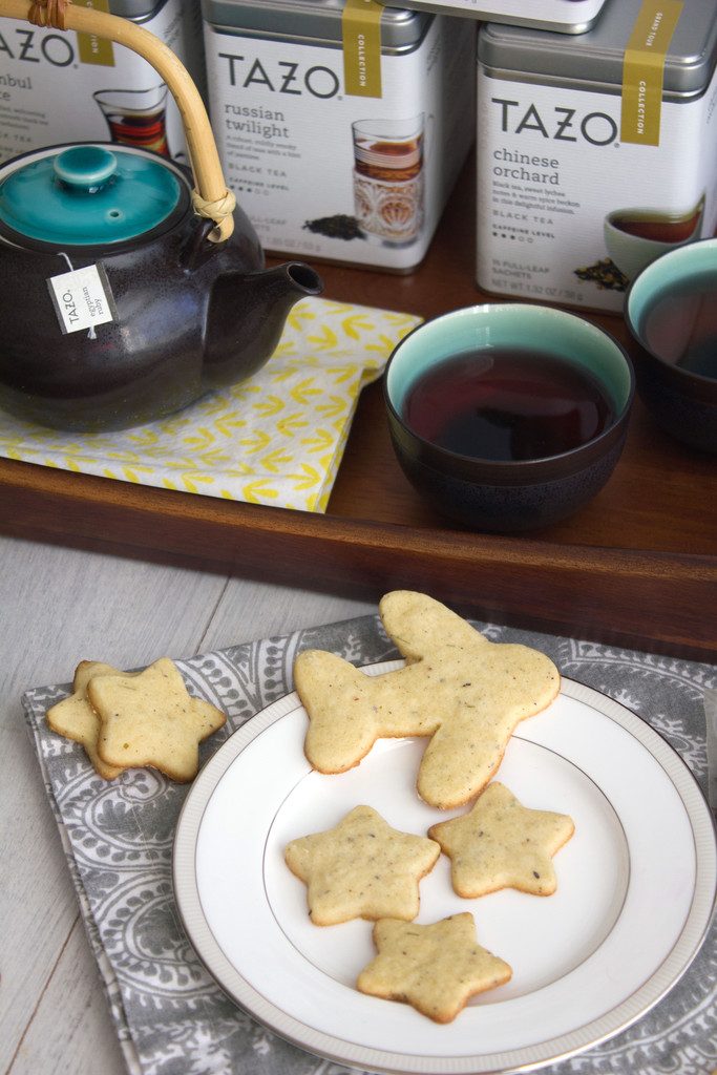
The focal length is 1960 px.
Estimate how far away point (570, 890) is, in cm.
74.6
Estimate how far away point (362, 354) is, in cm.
94.7
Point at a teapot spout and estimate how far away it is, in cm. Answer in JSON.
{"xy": [251, 318], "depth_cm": 87.1}
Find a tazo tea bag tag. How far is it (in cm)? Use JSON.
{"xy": [82, 299], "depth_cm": 84.2}
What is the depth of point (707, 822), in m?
0.75
